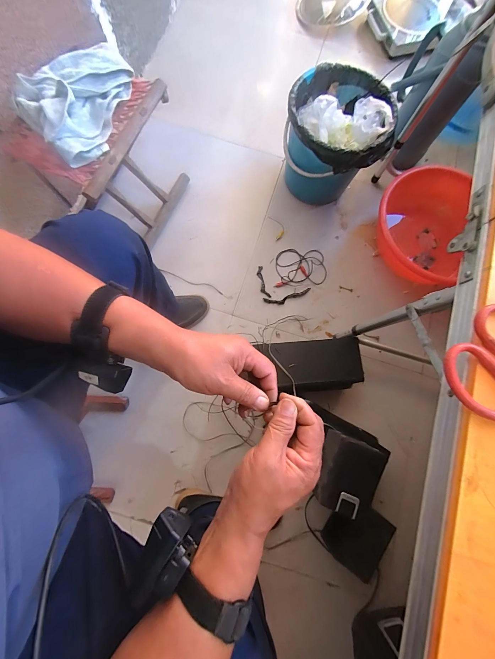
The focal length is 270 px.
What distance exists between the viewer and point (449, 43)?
24.49 inches

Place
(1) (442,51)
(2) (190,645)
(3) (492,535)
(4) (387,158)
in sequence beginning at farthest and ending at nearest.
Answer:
(4) (387,158)
(1) (442,51)
(3) (492,535)
(2) (190,645)

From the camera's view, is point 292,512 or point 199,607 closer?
point 199,607

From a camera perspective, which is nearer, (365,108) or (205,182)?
(365,108)

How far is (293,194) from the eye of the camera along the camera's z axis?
0.87 m

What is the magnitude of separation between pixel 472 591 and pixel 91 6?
1297 millimetres

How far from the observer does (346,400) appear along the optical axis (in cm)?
82.6

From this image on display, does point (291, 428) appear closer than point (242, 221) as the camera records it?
Yes

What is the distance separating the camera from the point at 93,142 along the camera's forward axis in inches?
21.53

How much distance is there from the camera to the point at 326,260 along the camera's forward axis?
0.85 m

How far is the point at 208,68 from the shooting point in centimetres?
121.8

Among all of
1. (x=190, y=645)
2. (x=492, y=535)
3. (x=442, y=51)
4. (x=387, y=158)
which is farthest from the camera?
(x=387, y=158)

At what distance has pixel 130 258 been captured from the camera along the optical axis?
0.36 meters

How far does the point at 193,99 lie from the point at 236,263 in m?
0.96

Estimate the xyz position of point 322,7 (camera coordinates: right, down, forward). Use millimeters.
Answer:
(263, -1126, 926)

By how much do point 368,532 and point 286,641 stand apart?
323 millimetres

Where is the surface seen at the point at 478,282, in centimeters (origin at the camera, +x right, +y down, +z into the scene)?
(25.0, -5.1, 28.7)

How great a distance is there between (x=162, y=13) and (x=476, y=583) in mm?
1602

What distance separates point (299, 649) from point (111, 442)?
0.68 metres

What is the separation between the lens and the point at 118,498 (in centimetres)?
68.5

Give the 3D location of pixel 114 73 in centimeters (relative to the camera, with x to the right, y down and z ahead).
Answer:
(-28.4, -54.7, 56.7)

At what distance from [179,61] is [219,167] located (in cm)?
62.6

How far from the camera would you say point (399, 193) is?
2.680 feet
